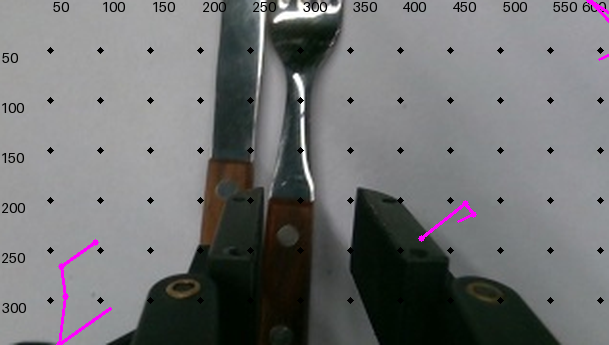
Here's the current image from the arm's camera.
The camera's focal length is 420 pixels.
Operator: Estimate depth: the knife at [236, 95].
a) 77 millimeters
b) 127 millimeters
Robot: b)
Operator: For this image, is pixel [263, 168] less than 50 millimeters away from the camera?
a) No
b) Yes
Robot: a)
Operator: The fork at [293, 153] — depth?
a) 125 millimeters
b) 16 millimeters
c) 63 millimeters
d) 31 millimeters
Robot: a)
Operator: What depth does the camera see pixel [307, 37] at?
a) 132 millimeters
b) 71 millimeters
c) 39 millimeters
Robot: a)
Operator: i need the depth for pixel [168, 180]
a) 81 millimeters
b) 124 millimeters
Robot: b)
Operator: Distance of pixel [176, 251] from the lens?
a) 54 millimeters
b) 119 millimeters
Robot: b)
